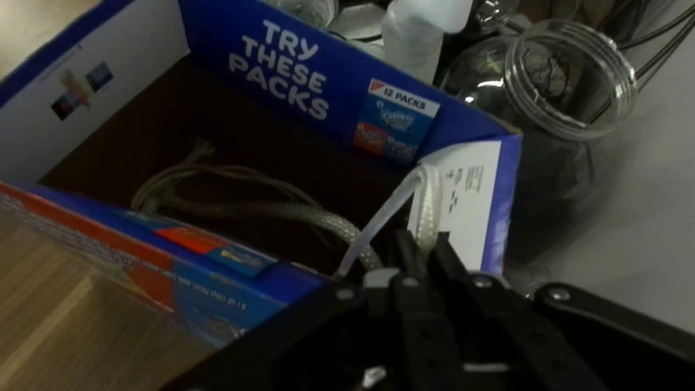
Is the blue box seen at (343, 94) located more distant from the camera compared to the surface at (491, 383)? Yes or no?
yes
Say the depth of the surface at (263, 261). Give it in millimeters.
About 243mm.
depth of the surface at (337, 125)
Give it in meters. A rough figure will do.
Estimated at 0.33m.
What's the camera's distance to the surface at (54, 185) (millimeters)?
It's roughly 293mm from the lens.
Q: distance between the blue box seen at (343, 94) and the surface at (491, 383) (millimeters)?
240mm or so.
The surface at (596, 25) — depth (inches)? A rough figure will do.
About 28in from the camera.
